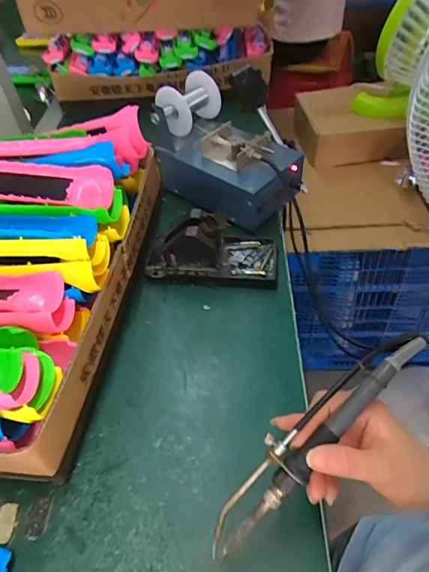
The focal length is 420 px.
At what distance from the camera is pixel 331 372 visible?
4.199 ft

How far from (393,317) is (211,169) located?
72.2cm

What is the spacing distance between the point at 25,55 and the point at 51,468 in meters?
1.138

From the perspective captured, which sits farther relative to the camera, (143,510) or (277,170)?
(277,170)

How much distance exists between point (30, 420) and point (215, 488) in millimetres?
161

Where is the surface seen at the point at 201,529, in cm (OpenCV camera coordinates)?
(-1.1, 19.6, 34.0)

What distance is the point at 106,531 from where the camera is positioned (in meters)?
0.344

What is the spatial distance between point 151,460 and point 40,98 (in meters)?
0.824

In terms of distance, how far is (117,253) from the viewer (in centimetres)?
45.4

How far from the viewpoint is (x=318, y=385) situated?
129.2cm

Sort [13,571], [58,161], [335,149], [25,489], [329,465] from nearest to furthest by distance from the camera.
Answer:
[329,465] < [13,571] < [25,489] < [58,161] < [335,149]

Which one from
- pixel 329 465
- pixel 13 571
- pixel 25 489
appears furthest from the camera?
pixel 25 489

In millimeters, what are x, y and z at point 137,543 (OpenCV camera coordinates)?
(-61, 206, 337)

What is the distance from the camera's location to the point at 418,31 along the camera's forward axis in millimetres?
741

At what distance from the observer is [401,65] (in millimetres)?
842

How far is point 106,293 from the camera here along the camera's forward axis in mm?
423

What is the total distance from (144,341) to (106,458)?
0.128 metres

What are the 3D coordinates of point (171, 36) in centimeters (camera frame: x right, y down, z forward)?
(-7.8, -45.1, 76.2)

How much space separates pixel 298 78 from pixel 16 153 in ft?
3.510

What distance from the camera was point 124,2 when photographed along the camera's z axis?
2.328 ft

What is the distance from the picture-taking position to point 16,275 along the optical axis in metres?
0.408

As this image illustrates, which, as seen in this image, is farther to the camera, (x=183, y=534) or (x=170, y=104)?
(x=170, y=104)

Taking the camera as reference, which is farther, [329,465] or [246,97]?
[246,97]
